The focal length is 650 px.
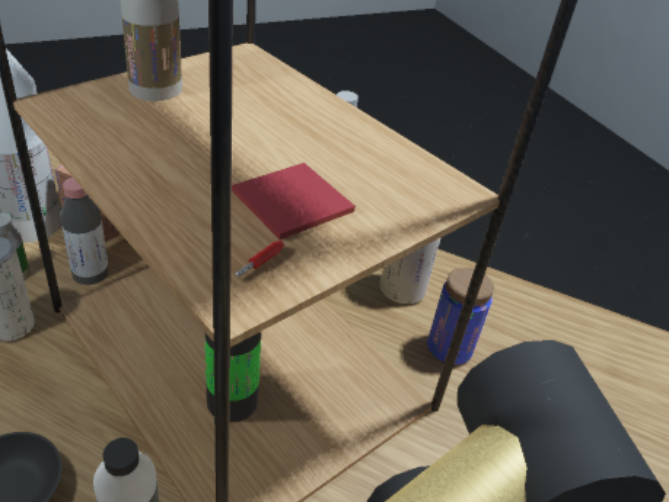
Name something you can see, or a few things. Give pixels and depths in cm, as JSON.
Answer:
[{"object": "jar", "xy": [451, 314], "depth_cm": 80.0}, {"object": "bottle", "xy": [127, 498], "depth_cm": 56.6}]

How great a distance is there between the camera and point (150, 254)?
49.1cm

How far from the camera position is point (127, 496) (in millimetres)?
566

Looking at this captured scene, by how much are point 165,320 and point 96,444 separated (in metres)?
0.19

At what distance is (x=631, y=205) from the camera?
273.4 centimetres

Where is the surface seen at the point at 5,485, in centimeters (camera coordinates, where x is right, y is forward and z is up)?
(-33.9, 65.5, -24.1)

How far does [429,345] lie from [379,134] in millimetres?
319

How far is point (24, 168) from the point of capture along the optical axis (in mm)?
694

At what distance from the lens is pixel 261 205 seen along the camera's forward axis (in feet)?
1.78

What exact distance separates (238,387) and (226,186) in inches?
15.85

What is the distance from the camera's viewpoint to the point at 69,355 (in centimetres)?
79.3

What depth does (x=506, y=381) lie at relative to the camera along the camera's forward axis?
0.45 m

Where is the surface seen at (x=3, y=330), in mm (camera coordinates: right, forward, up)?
(-409, 780, -99)

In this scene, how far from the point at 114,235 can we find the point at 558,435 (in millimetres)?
746

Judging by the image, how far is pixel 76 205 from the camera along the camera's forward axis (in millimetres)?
810
